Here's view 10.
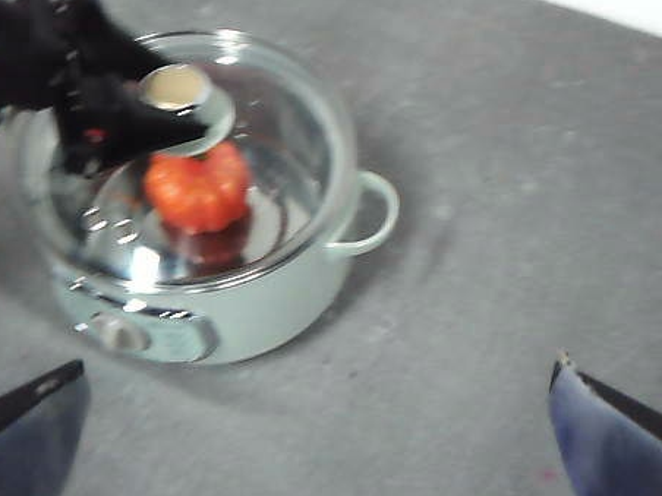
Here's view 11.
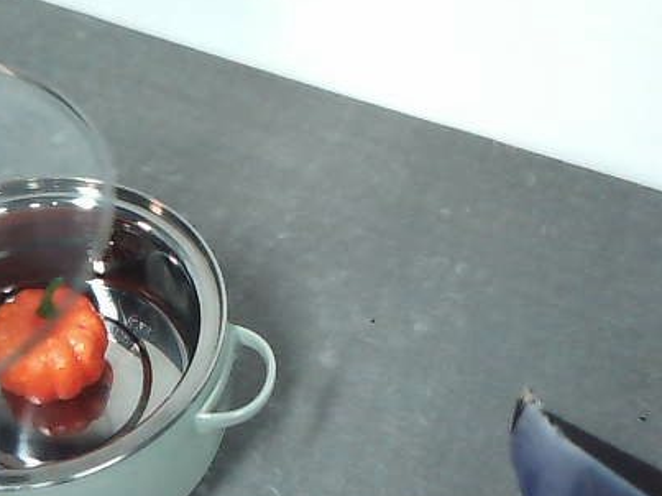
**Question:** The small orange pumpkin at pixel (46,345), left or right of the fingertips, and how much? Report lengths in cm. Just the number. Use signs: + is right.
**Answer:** -13.3

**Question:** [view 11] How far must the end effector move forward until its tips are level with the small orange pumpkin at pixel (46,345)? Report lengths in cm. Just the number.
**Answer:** 31.1

